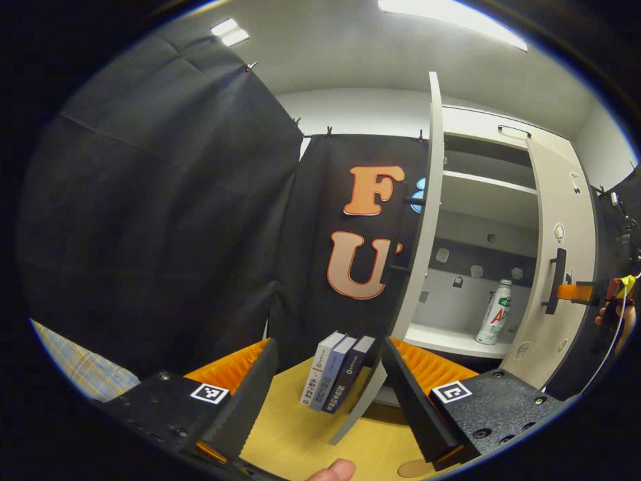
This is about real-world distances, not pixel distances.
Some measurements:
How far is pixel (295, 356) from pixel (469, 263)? about 35.7 inches
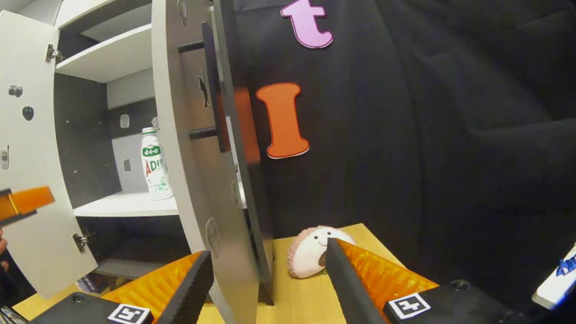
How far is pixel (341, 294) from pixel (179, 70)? about 10.0 inches
